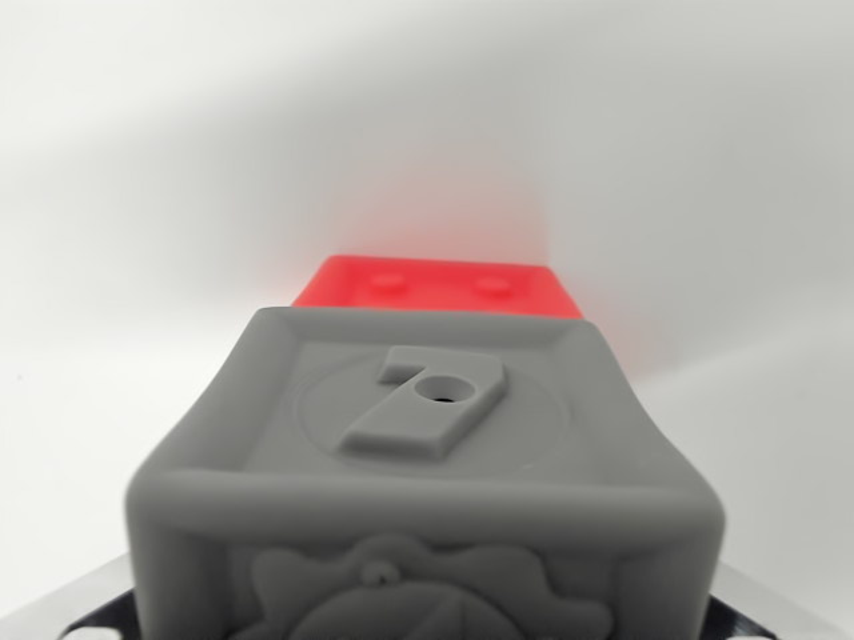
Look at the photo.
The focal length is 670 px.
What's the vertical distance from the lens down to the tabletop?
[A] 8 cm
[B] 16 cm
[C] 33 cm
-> [B]
